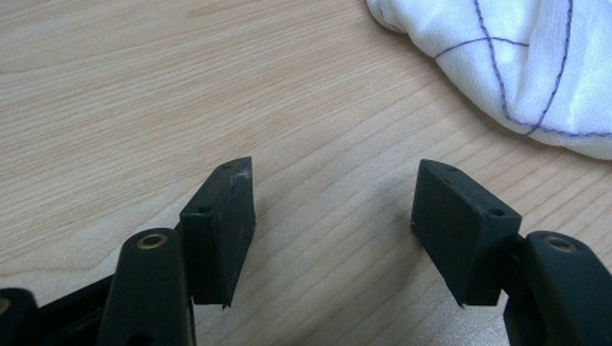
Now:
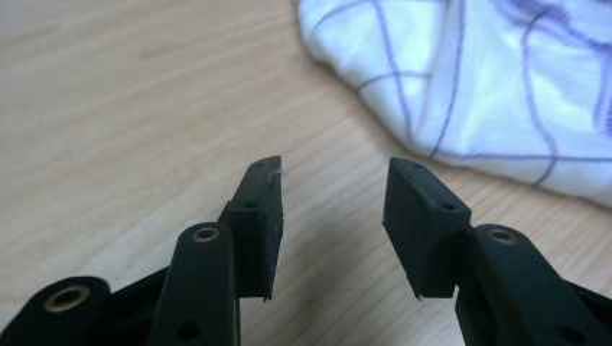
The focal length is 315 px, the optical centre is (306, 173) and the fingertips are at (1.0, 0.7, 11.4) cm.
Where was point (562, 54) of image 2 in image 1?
out of view
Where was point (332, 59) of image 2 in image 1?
[408, 22]
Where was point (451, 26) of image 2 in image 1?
out of view
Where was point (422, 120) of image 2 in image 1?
[520, 91]
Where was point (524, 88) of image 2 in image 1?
out of view
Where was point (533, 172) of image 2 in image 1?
out of view
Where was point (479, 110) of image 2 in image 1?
[594, 80]
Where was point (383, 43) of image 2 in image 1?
[472, 3]
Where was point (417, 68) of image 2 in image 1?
[511, 34]
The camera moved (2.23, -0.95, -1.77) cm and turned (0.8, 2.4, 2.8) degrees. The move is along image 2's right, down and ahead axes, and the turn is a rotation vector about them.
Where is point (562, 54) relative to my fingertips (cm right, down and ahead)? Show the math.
In image 1: out of view, so can't triangulate
Depth by eye: about 15.3 cm
Right of the camera: about 12.6 cm
Down from the camera: about -5.8 cm
Offset = (right, down, depth) - fingertips = (12.6, -5.8, 15.3) - (1.0, 0.7, 11.4) = (11.6, -6.5, 3.9) cm
Between the fingers? no
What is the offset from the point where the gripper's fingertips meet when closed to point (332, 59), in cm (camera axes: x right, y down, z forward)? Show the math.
In image 1: (408, 22)
Lens distortion: small
With the camera's turn undone = (408, 22) rotated by (-0.8, -2.4, -2.8) degrees = (386, 25)
Parallax in x = 386 - 332 = 54 px
Pixels from centre = 386 - 306 = 80 px
Depth = (focal length * move right - pixels from centre * move ahead) / parallax = (315 * 2.23 - 80 * (-1.77)) / 54 = (702.45 - (-141.6)) / 54 = 844.05 / 54 = 15.6 cm
Right of the camera = (x - centre x) * depth / focal length = (332 - 306) * 15.6 / 315 = 1.3 cm
Down from the camera = (y - centre y) * depth / focal length = (59 - 173) * 15.6 / 315 = -5.6 cm
Offset = (right, down, depth) - fingertips = (1.3, -5.6, 15.6) - (1.0, 0.7, 11.4) = (0.3, -6.3, 4.2) cm
Between the fingers? no
